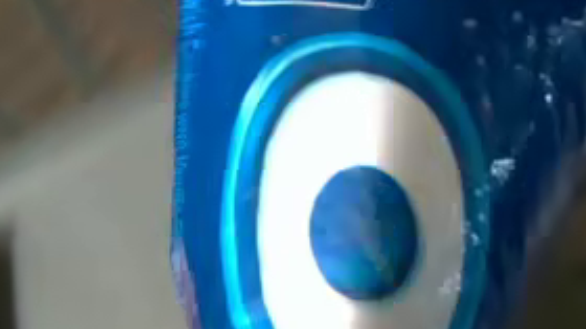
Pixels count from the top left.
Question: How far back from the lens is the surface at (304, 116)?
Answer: Approx. 70 mm.

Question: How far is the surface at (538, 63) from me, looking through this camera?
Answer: Approx. 74 mm.

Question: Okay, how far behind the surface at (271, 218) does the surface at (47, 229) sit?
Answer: Approx. 211 mm.

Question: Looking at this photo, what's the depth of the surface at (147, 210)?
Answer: Approx. 284 mm.

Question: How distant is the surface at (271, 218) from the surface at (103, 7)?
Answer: Approx. 187 mm.

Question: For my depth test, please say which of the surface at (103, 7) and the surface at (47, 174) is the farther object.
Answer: The surface at (47, 174).

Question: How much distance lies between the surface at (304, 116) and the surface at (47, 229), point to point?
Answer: Approx. 234 mm.

